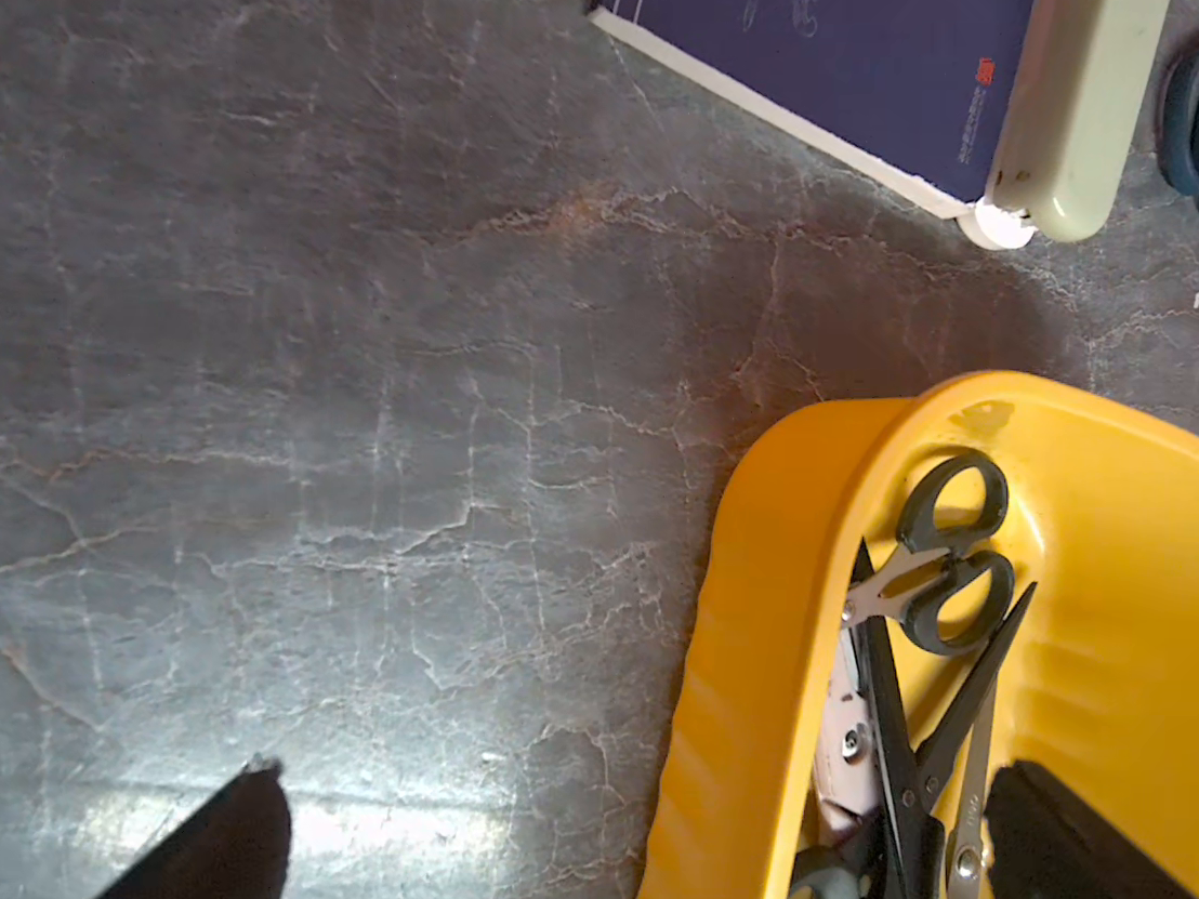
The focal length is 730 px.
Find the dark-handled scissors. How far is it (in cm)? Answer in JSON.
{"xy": [937, 564], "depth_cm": 23.5}
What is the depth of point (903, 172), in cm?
21.6
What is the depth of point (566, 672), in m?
0.192
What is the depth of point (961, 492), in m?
0.240
